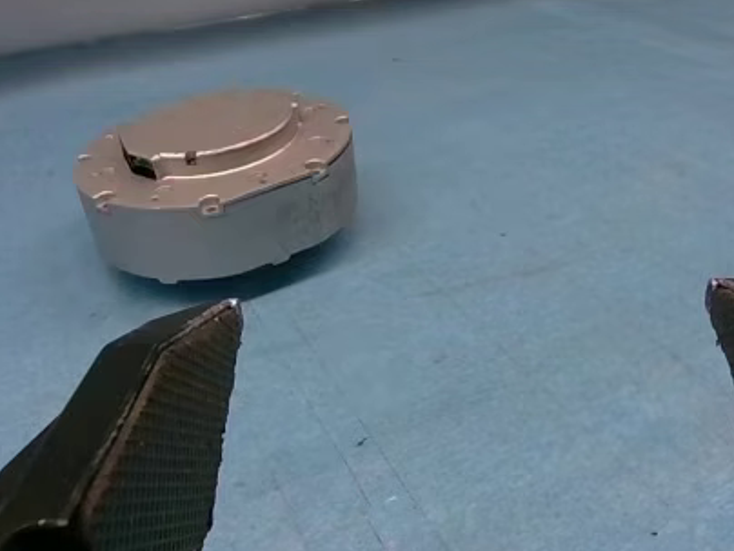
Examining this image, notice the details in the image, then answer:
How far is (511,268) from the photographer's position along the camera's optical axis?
24.2cm

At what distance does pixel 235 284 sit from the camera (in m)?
0.245

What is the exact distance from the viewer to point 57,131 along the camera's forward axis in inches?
14.18

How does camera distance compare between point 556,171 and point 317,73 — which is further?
point 317,73

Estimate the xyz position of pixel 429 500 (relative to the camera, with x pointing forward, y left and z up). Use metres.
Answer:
(0.172, -0.015, -0.053)

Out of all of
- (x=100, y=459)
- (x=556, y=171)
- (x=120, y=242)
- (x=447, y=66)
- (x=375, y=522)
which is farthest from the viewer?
(x=447, y=66)

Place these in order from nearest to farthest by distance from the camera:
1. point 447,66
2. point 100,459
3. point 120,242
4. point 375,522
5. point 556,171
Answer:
point 100,459 → point 375,522 → point 120,242 → point 556,171 → point 447,66

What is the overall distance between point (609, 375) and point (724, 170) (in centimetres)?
13.8

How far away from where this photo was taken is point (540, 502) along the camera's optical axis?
16.9 cm

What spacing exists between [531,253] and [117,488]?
0.197 metres

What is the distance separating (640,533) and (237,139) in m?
0.165

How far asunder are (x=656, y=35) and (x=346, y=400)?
1.140ft

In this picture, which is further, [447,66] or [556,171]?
[447,66]

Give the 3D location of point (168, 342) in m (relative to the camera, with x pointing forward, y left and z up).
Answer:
(0.084, 0.023, -0.008)

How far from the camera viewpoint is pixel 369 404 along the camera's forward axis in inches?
7.78

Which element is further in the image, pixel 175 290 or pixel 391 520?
pixel 175 290

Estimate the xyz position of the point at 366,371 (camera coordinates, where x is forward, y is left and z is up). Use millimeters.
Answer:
(207, 0, -27)

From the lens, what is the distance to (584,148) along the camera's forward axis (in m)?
0.307

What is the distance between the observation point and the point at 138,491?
0.074 meters

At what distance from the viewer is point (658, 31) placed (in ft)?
1.425

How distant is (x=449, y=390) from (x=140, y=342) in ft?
0.417

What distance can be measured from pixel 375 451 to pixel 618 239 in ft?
0.405

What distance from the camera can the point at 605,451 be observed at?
0.178m
